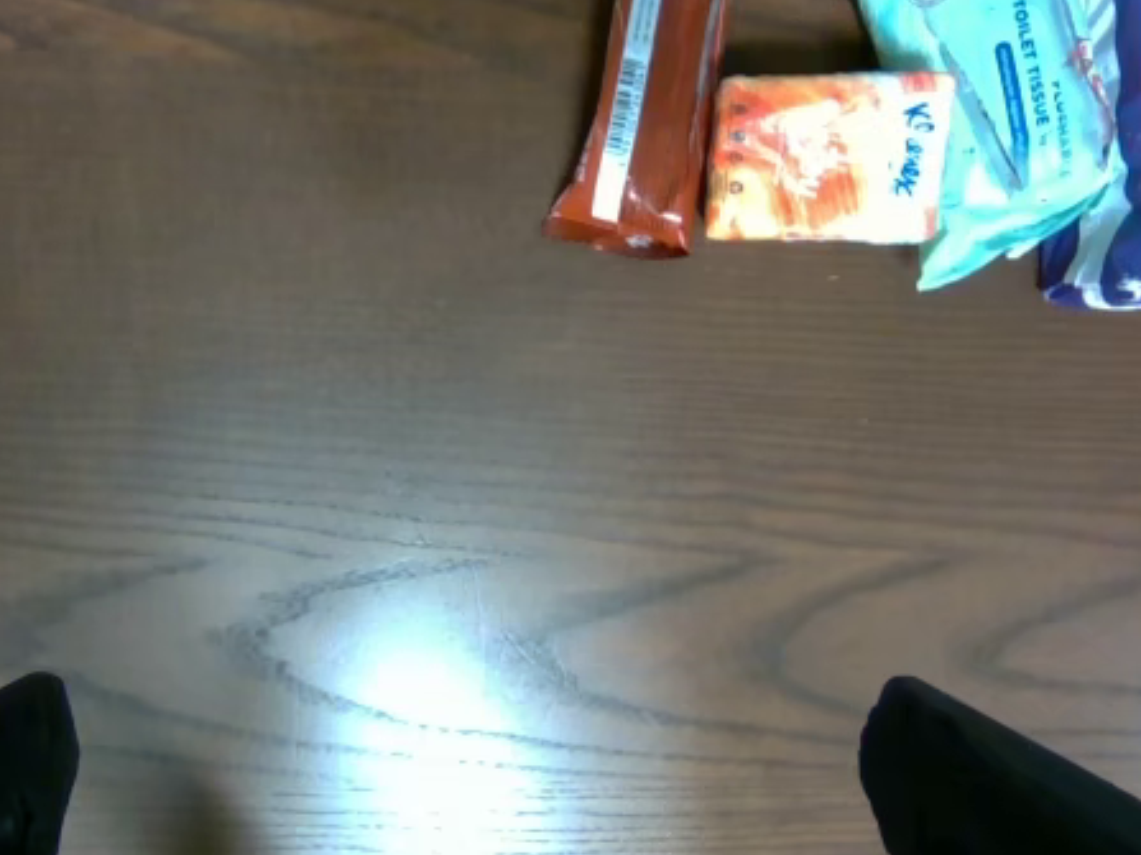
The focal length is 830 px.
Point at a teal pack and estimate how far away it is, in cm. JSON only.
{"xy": [984, 24], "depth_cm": 26.3}
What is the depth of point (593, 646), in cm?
33.4
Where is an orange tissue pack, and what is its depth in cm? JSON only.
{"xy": [830, 139], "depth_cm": 27.7}
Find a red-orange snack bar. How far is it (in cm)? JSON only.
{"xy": [626, 202], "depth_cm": 28.3}
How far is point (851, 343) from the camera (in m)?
0.322
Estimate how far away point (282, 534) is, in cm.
31.7
